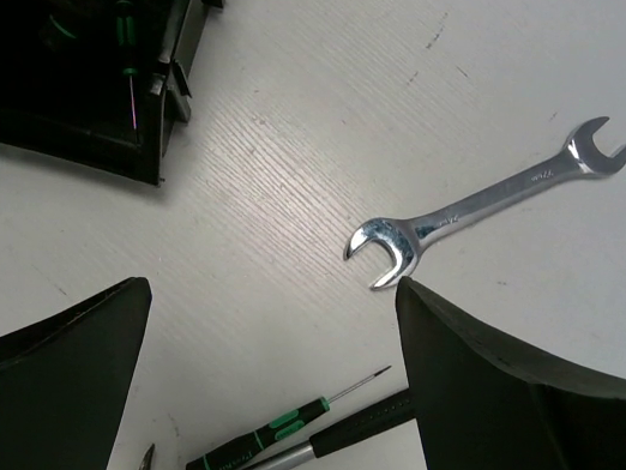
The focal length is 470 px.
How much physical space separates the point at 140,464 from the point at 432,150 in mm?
292

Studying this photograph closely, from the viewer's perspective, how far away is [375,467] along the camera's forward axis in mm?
314

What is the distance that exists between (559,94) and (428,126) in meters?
0.106

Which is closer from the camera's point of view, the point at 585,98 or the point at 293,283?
the point at 293,283

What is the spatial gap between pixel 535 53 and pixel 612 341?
219mm

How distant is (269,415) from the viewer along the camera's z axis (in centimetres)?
31.1

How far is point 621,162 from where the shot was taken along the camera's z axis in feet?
1.166

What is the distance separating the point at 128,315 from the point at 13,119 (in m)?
0.214

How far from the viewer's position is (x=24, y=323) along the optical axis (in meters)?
0.301

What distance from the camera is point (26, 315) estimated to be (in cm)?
30.1

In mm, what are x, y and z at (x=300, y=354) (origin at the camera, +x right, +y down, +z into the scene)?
(-9, 81, 317)

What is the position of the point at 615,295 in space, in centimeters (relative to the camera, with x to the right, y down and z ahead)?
(21.9, 4.4, 34.6)

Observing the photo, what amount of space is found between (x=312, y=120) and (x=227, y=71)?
7.1 cm

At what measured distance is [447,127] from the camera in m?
0.347

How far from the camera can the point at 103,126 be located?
31.8 centimetres

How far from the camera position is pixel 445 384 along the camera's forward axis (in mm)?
106

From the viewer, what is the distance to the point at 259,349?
1.033ft

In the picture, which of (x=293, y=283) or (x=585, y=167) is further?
(x=585, y=167)

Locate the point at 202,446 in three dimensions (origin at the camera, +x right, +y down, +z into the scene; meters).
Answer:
(-0.073, 0.139, 0.304)

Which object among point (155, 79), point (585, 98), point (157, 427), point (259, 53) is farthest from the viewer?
point (585, 98)

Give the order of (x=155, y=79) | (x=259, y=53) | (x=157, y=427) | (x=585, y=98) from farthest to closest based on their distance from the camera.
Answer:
1. (x=585, y=98)
2. (x=259, y=53)
3. (x=157, y=427)
4. (x=155, y=79)

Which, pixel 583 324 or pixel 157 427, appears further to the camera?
pixel 583 324

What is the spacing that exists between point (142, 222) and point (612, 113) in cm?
35.6
